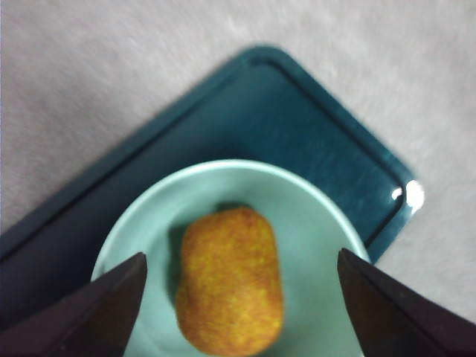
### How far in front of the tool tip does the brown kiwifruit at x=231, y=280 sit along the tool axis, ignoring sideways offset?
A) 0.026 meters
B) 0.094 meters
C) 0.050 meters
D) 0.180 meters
A

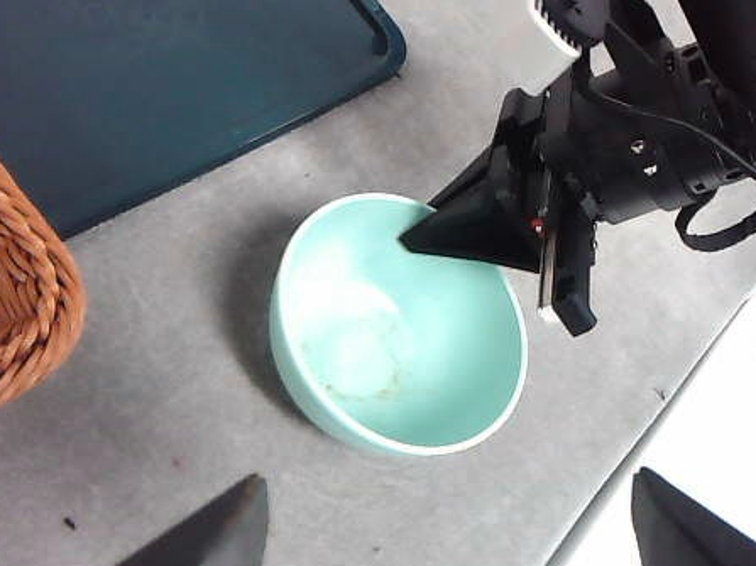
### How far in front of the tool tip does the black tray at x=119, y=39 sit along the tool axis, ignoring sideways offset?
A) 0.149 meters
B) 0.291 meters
B

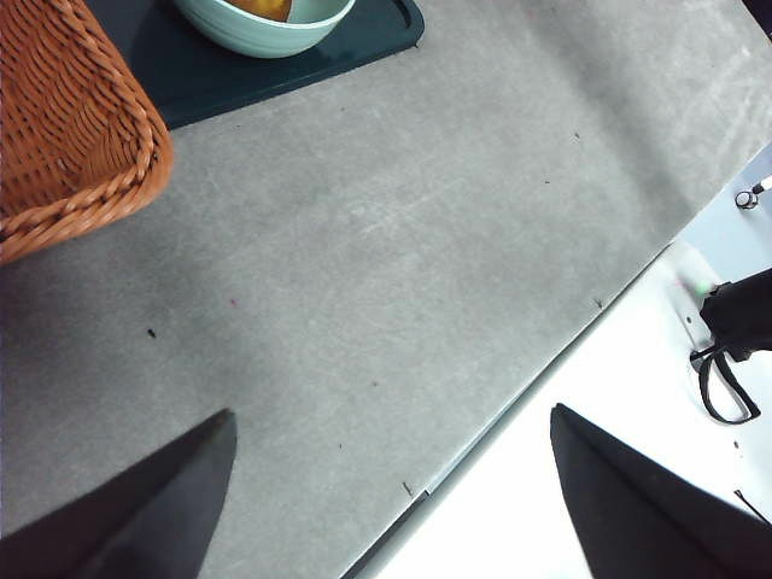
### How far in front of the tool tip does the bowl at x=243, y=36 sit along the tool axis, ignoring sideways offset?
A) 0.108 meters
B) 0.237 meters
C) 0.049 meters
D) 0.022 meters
B

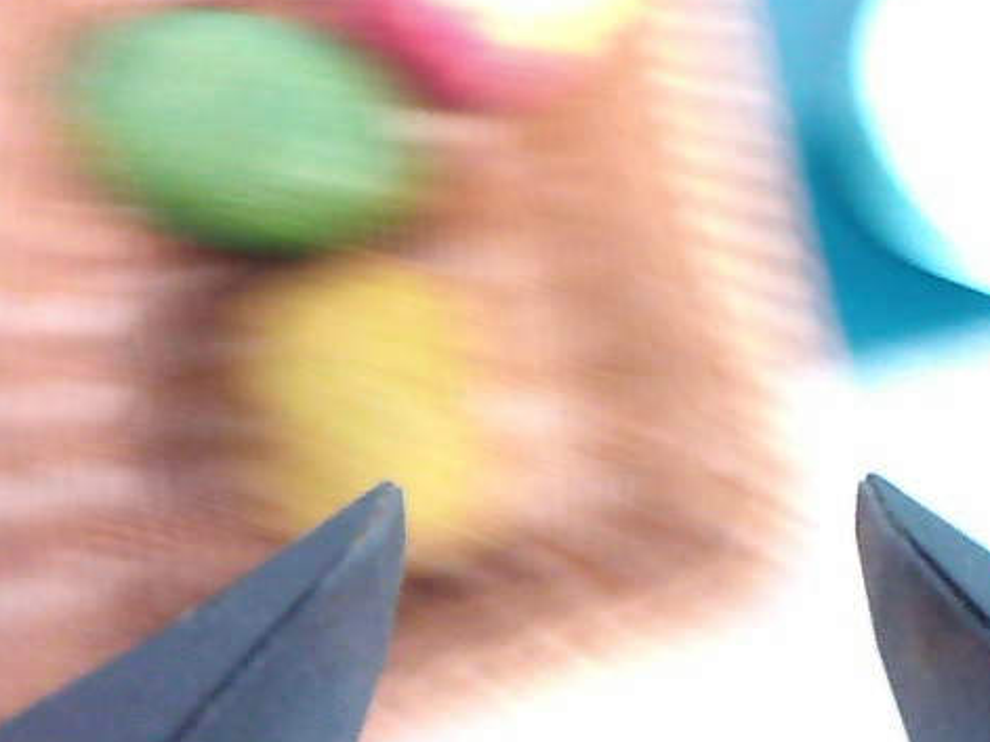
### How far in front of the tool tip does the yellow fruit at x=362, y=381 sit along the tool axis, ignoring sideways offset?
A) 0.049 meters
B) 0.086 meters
B

